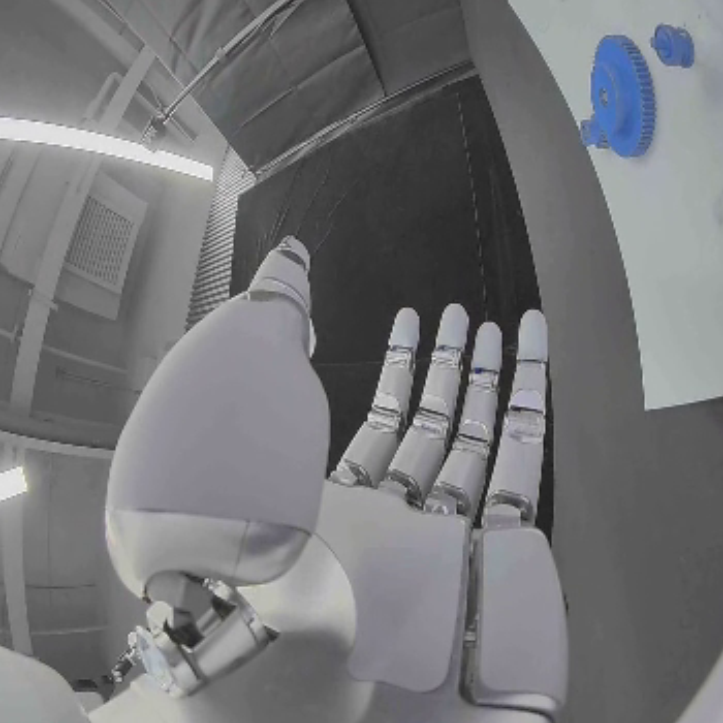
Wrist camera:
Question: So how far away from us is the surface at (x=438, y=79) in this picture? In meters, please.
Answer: 0.847 meters

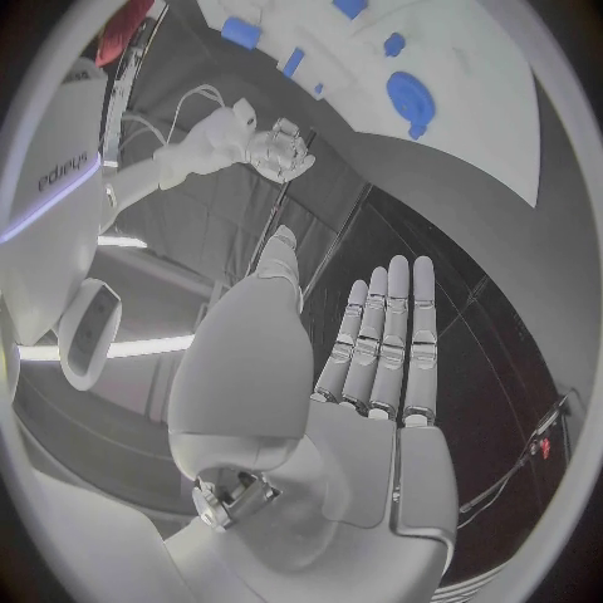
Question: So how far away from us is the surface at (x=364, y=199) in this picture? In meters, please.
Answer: 0.971 meters

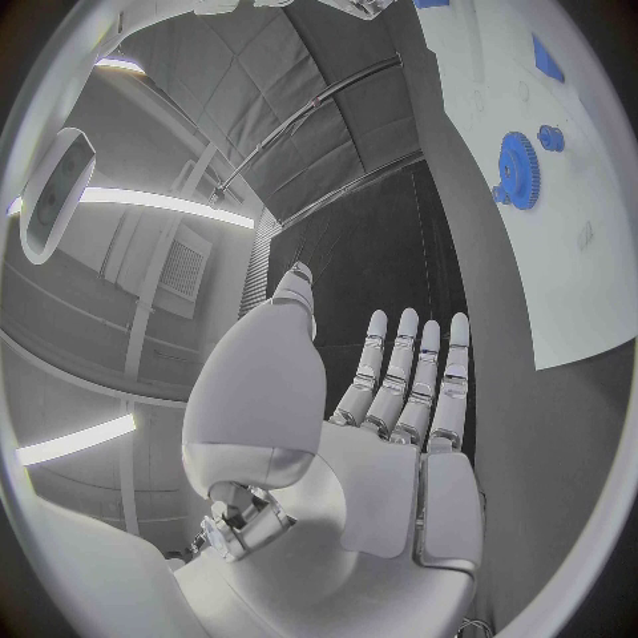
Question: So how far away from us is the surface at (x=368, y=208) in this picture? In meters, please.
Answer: 0.897 meters

